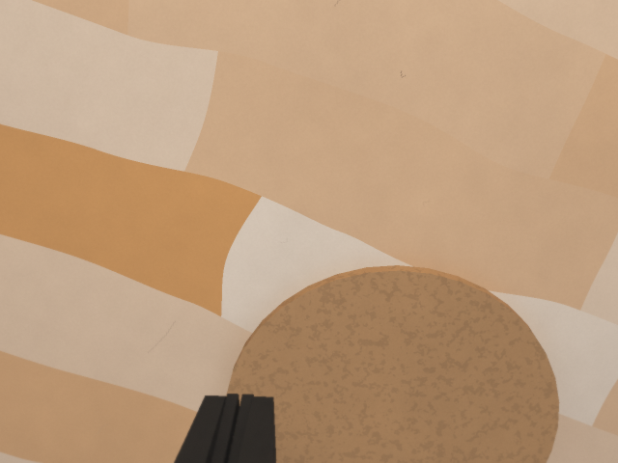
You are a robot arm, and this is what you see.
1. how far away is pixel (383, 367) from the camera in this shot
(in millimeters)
Approximately 187 mm
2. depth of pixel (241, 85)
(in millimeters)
Approximately 165 mm
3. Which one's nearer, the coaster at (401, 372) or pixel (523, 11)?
Pixel (523, 11)
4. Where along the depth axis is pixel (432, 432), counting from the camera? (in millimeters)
Approximately 194 mm
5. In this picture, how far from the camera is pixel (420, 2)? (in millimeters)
Approximately 157 mm
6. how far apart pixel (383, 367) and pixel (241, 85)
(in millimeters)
Approximately 91 mm
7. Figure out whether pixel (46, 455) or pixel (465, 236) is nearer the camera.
Pixel (465, 236)
